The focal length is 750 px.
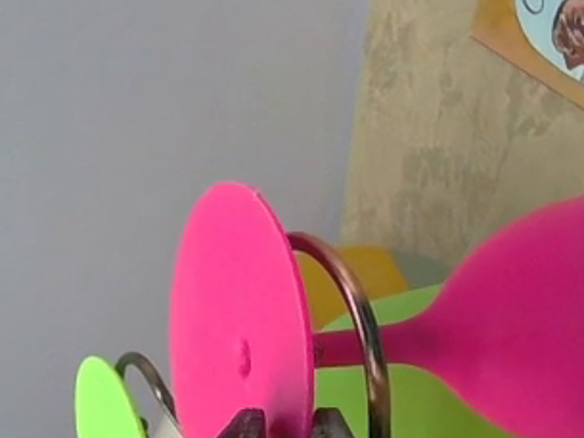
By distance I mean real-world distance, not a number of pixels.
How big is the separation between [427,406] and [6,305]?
0.409 metres

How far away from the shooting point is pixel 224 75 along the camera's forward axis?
0.618 m

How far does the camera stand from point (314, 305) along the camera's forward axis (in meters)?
0.429

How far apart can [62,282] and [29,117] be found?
12.9cm

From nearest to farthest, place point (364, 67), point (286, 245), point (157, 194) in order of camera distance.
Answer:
point (286, 245)
point (157, 194)
point (364, 67)

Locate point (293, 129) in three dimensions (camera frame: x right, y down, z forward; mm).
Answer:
(3, -77, 662)

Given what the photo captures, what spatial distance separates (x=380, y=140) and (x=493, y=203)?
0.139 m

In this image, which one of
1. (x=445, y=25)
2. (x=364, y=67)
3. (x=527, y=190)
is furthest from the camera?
(x=364, y=67)

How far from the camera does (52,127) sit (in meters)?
0.562

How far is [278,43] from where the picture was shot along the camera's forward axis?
63.3 centimetres

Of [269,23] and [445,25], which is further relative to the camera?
[269,23]

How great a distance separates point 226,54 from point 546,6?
25.1 centimetres

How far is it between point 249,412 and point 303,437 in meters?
0.012

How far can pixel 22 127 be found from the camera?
552 millimetres

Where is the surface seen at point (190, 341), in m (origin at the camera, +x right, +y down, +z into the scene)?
(-0.024, 0.030, 0.179)

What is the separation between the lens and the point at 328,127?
0.677 m

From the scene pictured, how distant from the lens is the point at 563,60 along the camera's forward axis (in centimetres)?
47.4

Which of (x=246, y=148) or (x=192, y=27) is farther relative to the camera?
(x=246, y=148)

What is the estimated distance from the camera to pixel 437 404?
269 millimetres

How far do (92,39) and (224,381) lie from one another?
1.474ft

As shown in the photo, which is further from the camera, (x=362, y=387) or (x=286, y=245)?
(x=362, y=387)

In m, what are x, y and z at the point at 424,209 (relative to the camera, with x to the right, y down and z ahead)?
(0.107, -0.007, 0.600)

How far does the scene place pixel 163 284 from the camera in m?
0.639
